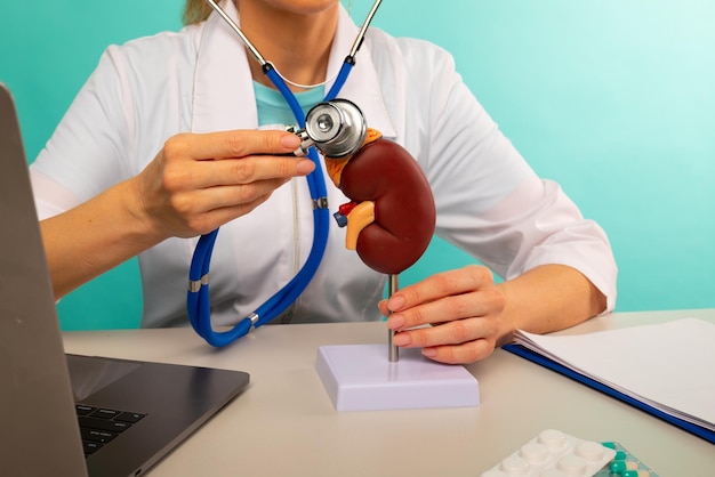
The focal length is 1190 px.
The stethoscope chest piece seen at column 336, row 128 is approximately five centimetres in width.
